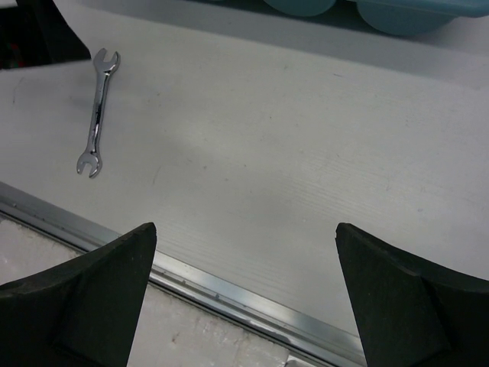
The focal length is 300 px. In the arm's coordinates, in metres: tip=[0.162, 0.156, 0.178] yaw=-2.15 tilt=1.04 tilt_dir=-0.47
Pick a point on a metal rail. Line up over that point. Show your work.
Metal rail: at (230, 290)
Where the gripper would land: (278, 238)
Error right in the image ≈ -0.055 m
Error up in the image ≈ -0.058 m
Image right, in the arm's axes = (cos(yaw), sin(yaw)) = (cos(-2.15), sin(-2.15)) = (-0.547, -0.837)
Image up, in the arm's axes = (-sin(yaw), cos(yaw)) = (0.837, -0.547)
Move = error right × image right + error up × image up = -0.055 × (-0.547, -0.837) + (-0.058) × (0.837, -0.547) = (-0.018, 0.078) m
Target = tip + move = (0.162, 0.156) + (-0.018, 0.078) = (0.144, 0.234) m
Distance to move = √((-0.018)² + 0.078²) = 0.080 m
Lined up before the move (within 0.02 m)? 0.080 ≥ 0.02, so no
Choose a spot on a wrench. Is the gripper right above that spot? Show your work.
Wrench: at (98, 111)
Where the gripper would land: (278, 238)
Error right in the image ≈ -0.238 m
Error up in the image ≈ 0.170 m
Image right, in the arm's axes = (cos(yaw), sin(yaw)) = (cos(-2.15), sin(-2.15)) = (-0.547, -0.837)
Image up, in the arm's axes = (-sin(yaw), cos(yaw)) = (0.837, -0.547)
Move = error right × image right + error up × image up = -0.238 × (-0.547, -0.837) + 0.170 × (0.837, -0.547) = (0.272, 0.106) m
Target = tip + move = (0.162, 0.156) + (0.272, 0.106) = (0.434, 0.262) m
Distance to move = √(0.272² + 0.106²) = 0.292 m
Lined up (within 0.02 m)? 0.292 ≥ 0.02, so no
